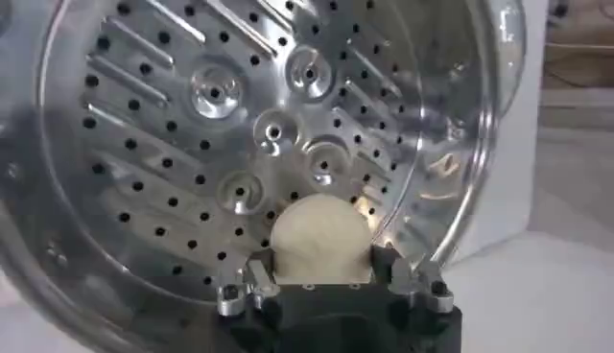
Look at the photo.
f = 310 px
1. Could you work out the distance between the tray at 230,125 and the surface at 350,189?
Roughly 117 mm.
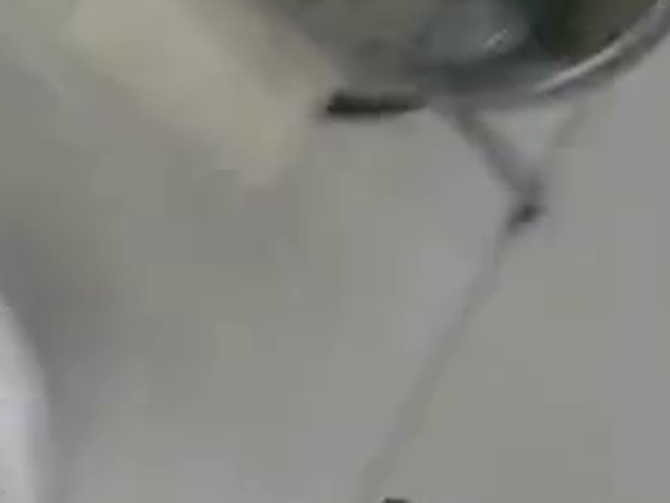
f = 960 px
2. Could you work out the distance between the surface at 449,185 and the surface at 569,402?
Roughly 181 mm.
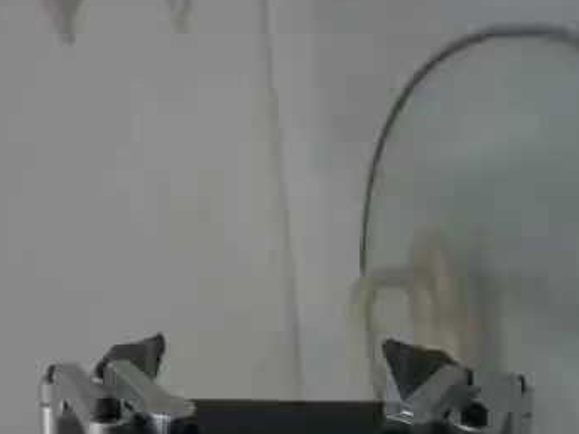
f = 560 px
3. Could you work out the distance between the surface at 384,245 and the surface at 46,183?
Roughly 356 mm.
